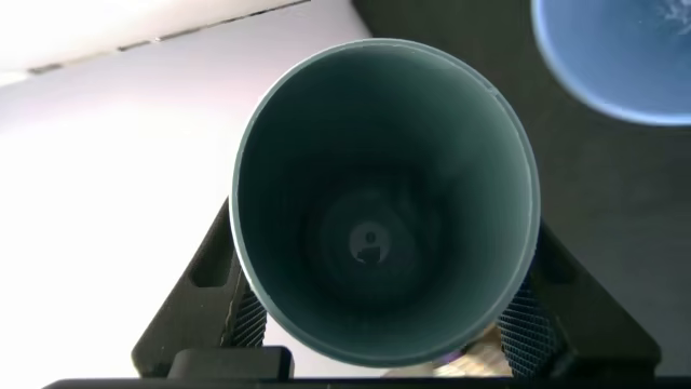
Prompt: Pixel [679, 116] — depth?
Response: Its depth is about 103 mm.

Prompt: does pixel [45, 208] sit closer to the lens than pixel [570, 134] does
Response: no

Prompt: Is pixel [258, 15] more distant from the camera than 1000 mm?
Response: no

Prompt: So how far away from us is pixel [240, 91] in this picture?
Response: About 415 mm from the camera.

